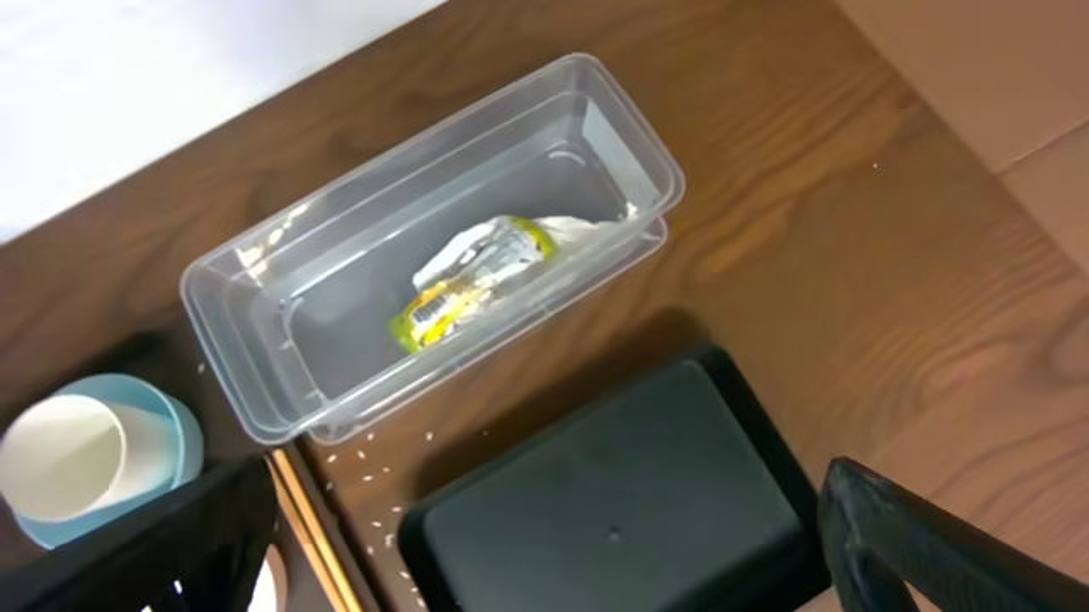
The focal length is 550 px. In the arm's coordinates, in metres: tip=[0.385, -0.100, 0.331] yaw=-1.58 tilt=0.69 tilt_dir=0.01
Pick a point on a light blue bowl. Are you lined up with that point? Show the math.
Light blue bowl: at (142, 396)
Where the gripper would land, going straight down: (549, 464)
Error right in the picture ≈ -0.291 m
Error up in the picture ≈ 0.043 m
Picture right, in the arm's axes = (cos(yaw), sin(yaw)) = (cos(-1.58), sin(-1.58)) = (-0.009, -1.000)
Picture up, in the arm's axes = (-sin(yaw), cos(yaw)) = (1.000, -0.009)
Move = error right * picture right + error up * picture up = -0.291 * (-0.009, -1.000) + 0.043 * (1.000, -0.009) = (0.046, 0.291) m
Goal = tip + move = (0.385, -0.100) + (0.046, 0.291) = (0.431, 0.191) m
Distance to move = sqrt(0.046^2 + 0.291^2) = 0.295 m
Lined up (within 0.02 m)? 0.295 >= 0.02, so no
